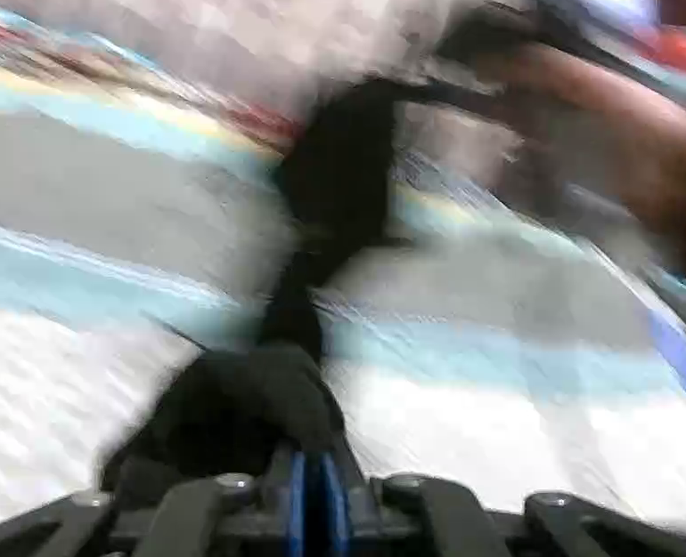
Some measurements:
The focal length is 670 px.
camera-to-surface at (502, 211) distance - 106.0 centimeters
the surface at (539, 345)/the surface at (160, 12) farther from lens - The surface at (160, 12)
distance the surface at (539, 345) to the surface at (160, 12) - 96.2 centimeters
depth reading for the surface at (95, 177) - 64.0 centimeters
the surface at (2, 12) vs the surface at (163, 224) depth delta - 40.3 centimeters
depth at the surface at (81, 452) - 34.4 centimeters
